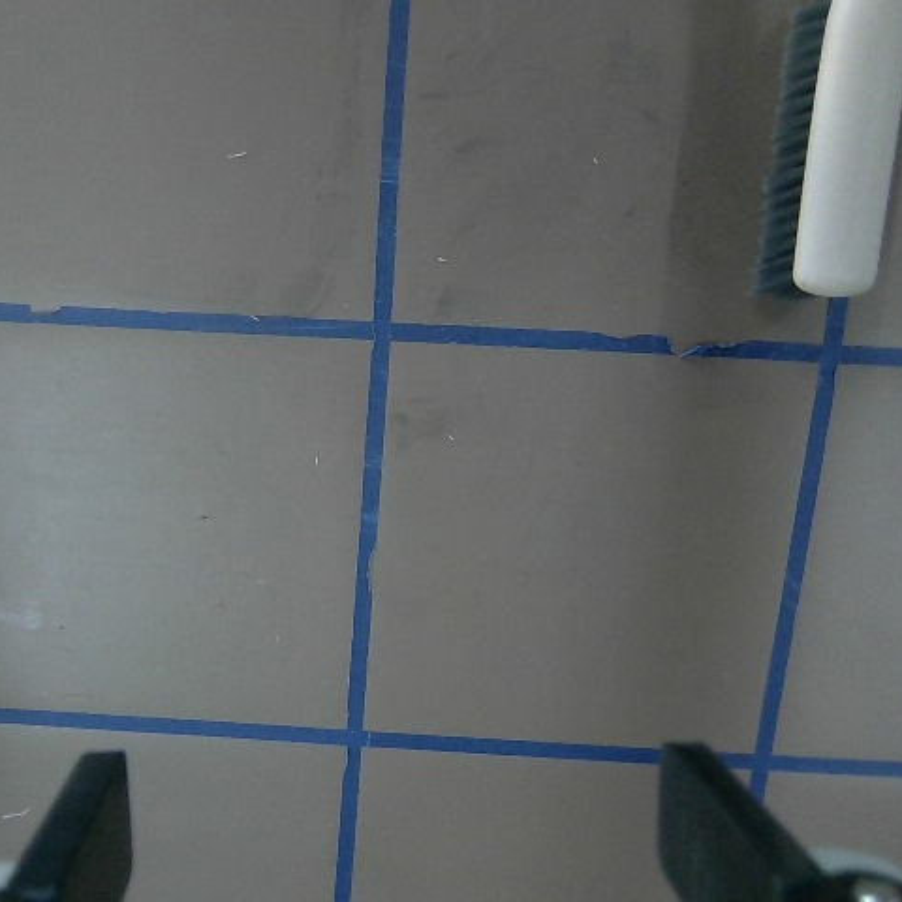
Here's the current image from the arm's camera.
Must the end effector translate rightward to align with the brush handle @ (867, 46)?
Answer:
Yes.
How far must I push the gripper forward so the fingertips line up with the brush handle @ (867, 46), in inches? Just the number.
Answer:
9.5
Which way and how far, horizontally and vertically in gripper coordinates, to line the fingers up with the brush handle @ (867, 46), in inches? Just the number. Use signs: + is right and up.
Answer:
8.7, 8.3
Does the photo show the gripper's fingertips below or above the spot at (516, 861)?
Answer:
Above.
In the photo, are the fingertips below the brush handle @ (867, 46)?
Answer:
Yes.
